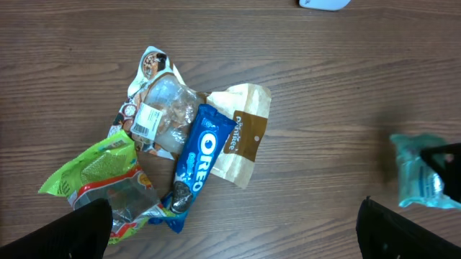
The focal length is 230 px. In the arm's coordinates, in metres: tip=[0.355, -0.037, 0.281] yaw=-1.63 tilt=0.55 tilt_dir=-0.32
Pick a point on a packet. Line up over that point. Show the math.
Packet: pixel (157, 111)
Spot straight below the gripper: (203, 166)
Gap right in the image ≈ -0.067 m
Gap up in the image ≈ 0.075 m
Image right, in the arm's axes = (cos(yaw), sin(yaw)) = (cos(-1.63), sin(-1.63)) = (-0.059, -0.998)
Image up, in the arm's axes = (-sin(yaw), cos(yaw)) = (0.998, -0.059)
Move = gap right * image right + gap up * image up = -0.067 * (-0.059, -0.998) + 0.075 * (0.998, -0.059) = (0.079, 0.062) m
Target = tip + move = (0.355, -0.037) + (0.079, 0.062) = (0.434, 0.025) m
Distance to move = sqrt(0.079^2 + 0.062^2) = 0.100 m
Already lined up (within 0.02 m)? 0.100 >= 0.02, so no
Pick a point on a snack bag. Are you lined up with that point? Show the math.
Snack bag: pixel (103, 175)
Spot straight below the gripper: (203, 166)
Gap right in the image ≈ -0.132 m
Gap up in the image ≈ -0.013 m
Image right, in the arm's axes = (cos(yaw), sin(yaw)) = (cos(-1.63), sin(-1.63)) = (-0.059, -0.998)
Image up, in the arm's axes = (-sin(yaw), cos(yaw)) = (0.998, -0.059)
Move = gap right * image right + gap up * image up = -0.132 * (-0.059, -0.998) + (-0.013) * (0.998, -0.059) = (-0.005, 0.133) m
Target = tip + move = (0.355, -0.037) + (-0.005, 0.133) = (0.350, 0.096) m
Distance to move = sqrt((-0.005)^2 + 0.133^2) = 0.133 m
Lined up (within 0.02 m)? 0.133 >= 0.02, so no
